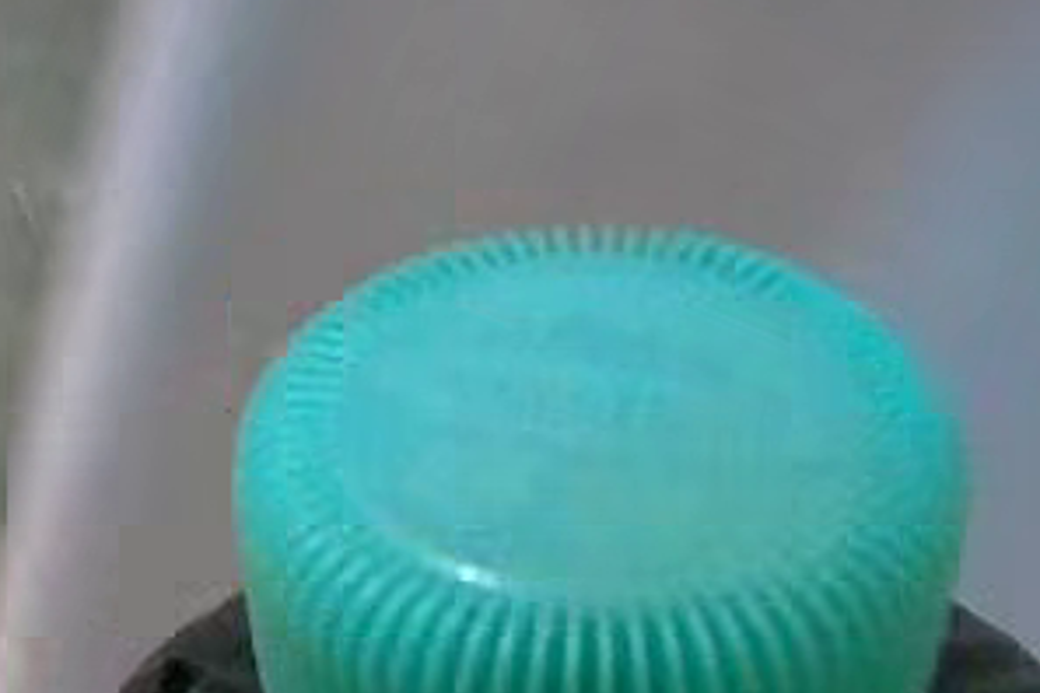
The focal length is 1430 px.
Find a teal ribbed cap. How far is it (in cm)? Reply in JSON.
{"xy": [597, 558], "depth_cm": 6.1}
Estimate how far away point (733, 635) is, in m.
0.060
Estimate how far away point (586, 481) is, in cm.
6.4
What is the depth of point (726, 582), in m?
0.060
